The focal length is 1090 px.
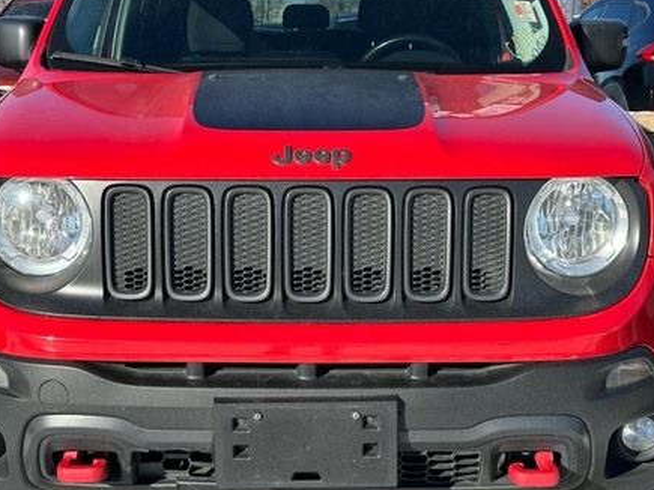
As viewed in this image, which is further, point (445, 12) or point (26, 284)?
point (445, 12)

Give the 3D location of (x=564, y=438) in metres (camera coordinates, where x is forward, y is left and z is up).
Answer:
(2.55, -0.56, -0.45)

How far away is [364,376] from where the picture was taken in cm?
255

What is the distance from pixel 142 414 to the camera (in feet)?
8.16

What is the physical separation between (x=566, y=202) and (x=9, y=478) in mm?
1500

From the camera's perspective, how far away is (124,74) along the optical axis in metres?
3.45

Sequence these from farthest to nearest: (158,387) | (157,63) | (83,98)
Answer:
(157,63), (83,98), (158,387)

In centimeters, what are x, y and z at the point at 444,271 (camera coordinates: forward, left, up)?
(260, -28, -6)

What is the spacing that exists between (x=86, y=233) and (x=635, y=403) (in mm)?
1366

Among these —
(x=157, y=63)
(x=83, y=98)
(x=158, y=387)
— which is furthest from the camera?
(x=157, y=63)

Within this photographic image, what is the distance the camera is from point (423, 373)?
2529 mm

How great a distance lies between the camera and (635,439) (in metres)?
2.70

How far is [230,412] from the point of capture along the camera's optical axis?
2476 millimetres

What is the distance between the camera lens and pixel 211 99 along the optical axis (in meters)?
2.93

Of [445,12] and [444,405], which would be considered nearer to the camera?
[444,405]

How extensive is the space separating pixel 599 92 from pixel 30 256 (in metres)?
1.77

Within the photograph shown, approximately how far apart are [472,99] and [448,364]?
0.87 metres

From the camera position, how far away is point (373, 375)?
100 inches

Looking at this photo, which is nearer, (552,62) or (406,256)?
(406,256)

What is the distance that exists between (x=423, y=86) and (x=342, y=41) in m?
0.68

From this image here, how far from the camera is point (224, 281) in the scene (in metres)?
2.57

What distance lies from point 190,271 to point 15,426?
0.55 meters

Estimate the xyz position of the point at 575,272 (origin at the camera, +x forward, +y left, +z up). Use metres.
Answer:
(2.63, -0.60, -0.07)
